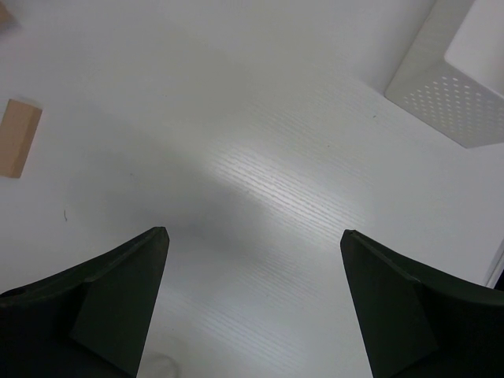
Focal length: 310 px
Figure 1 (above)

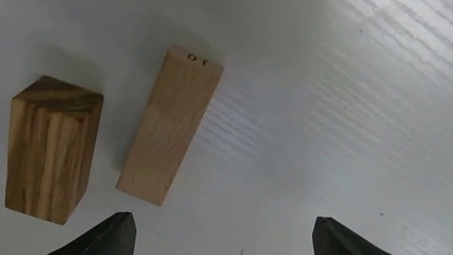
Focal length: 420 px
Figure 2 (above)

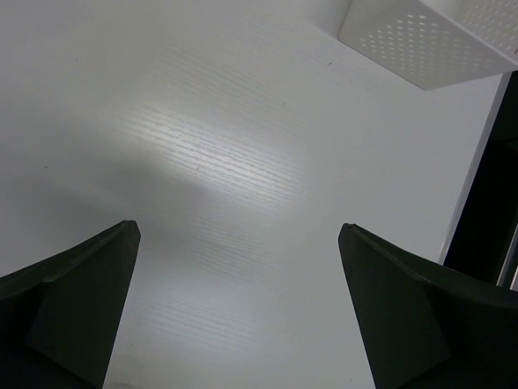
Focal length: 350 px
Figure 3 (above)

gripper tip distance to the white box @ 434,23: 0.231 m
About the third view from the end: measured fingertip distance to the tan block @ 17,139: 0.289 m
